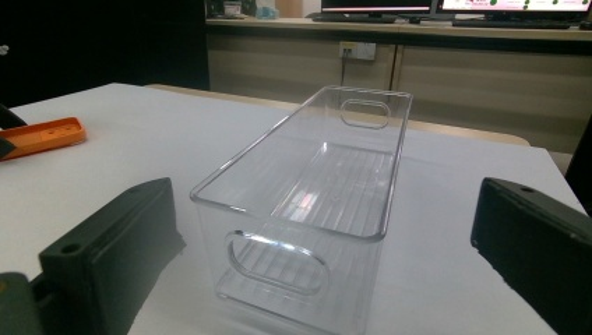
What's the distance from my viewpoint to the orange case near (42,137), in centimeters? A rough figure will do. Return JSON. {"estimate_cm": 39}
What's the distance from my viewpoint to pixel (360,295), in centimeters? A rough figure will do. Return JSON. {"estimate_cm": 14}
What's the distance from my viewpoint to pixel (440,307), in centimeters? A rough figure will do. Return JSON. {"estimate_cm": 18}
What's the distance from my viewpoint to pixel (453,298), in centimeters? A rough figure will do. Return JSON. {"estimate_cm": 19}
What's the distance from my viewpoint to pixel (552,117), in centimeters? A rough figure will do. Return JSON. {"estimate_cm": 130}
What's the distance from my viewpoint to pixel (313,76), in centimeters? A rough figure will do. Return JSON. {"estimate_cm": 160}
